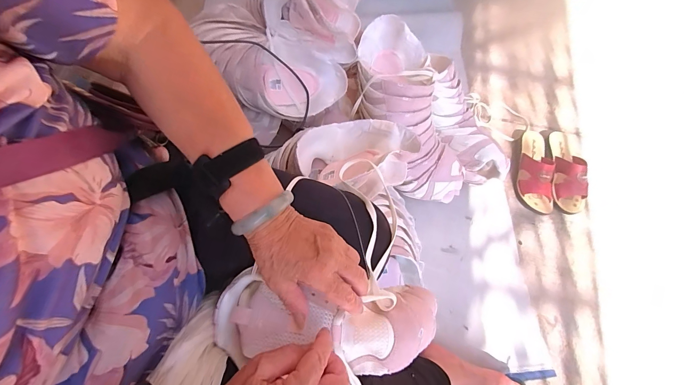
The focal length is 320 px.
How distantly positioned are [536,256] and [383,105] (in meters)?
0.53

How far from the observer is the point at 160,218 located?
30.0 cm

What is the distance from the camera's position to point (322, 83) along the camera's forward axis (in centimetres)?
69.1

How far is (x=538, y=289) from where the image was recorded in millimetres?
744

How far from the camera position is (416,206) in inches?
31.10

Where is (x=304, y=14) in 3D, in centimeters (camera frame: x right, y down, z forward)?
(-7.9, -37.9, 67.7)

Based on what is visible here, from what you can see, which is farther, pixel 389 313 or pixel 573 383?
pixel 573 383

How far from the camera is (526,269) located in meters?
0.76

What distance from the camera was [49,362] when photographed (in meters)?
0.19

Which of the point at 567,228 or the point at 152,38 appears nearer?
the point at 152,38

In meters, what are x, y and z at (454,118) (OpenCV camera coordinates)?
(0.263, -0.173, 0.747)

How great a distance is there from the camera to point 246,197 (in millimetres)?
282

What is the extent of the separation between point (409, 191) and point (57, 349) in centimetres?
62.6

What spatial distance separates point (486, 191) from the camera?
31.21 inches

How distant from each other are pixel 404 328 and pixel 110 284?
0.27 metres

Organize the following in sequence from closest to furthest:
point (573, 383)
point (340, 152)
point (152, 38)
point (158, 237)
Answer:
point (152, 38) → point (158, 237) → point (340, 152) → point (573, 383)

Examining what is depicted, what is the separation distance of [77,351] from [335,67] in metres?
0.61

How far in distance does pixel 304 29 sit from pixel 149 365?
0.69 metres

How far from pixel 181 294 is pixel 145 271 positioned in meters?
0.07

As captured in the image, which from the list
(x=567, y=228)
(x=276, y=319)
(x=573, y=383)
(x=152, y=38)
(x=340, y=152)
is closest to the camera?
(x=152, y=38)

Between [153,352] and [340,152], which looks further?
[340,152]

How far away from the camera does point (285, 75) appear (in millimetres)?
672

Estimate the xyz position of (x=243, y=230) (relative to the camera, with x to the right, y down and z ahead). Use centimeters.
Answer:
(-9.1, 3.5, 29.3)
